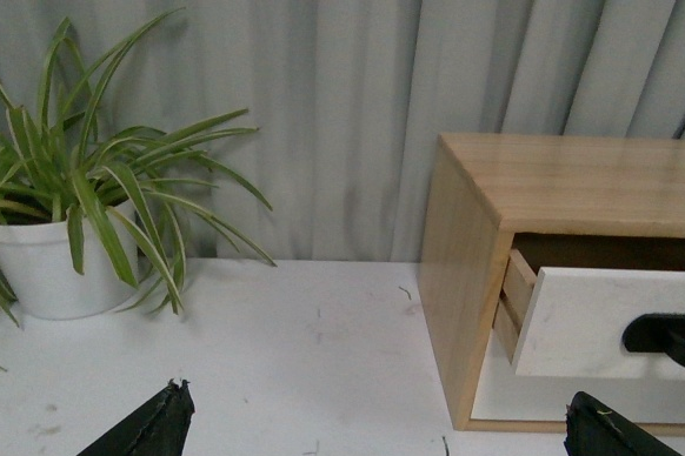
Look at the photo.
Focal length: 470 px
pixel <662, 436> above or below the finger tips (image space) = below
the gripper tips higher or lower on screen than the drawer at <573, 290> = lower
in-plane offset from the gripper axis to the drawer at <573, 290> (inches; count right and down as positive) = (5, 3)
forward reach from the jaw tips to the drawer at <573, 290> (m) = 0.16
